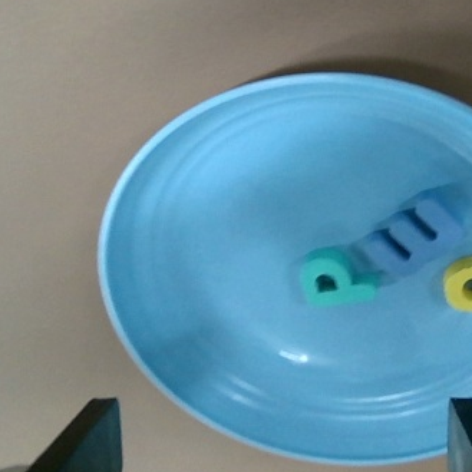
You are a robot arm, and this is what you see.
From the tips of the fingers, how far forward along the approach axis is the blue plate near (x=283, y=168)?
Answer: 60 mm.
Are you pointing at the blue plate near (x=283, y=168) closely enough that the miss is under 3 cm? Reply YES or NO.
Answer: NO.
